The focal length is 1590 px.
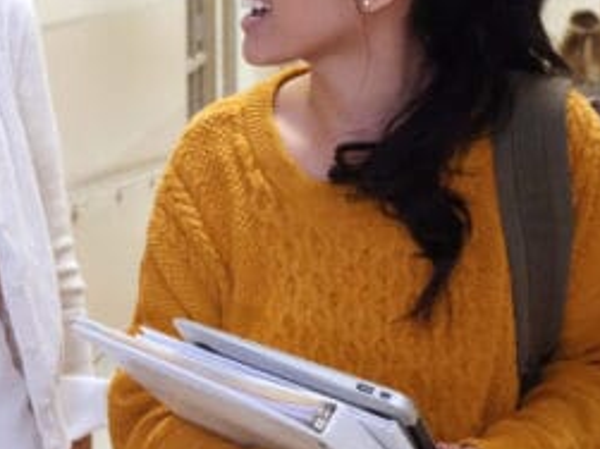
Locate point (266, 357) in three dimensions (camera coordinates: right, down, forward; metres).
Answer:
(-0.03, 0.12, 1.49)

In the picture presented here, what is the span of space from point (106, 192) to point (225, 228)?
523cm

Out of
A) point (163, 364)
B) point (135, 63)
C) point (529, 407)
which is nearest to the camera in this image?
point (163, 364)

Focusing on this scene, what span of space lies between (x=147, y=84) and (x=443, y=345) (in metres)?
8.11

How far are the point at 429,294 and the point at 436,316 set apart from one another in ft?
0.12

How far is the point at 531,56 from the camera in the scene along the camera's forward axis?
5.82 ft

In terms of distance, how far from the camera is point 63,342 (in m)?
1.87

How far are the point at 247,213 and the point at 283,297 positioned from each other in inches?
3.8

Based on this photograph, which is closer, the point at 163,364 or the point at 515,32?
the point at 163,364

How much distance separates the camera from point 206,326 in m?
1.61

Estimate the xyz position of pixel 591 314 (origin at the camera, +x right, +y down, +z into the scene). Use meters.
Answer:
(0.31, 0.10, 1.75)

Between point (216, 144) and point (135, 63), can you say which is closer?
point (216, 144)

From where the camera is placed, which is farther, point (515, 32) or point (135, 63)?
point (135, 63)

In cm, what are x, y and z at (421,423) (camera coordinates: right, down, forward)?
(11, 18, 150)

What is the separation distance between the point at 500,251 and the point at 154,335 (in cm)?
38

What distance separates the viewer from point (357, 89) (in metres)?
1.74

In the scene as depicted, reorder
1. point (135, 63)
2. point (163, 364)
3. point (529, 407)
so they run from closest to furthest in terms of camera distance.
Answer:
point (163, 364)
point (529, 407)
point (135, 63)

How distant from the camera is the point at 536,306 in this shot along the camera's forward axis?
1.71 meters

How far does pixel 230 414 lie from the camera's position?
4.87ft

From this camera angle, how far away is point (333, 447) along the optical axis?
1.43 metres

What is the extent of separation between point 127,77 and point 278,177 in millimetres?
7008

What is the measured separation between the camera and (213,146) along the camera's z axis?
67.7 inches

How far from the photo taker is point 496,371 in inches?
67.1
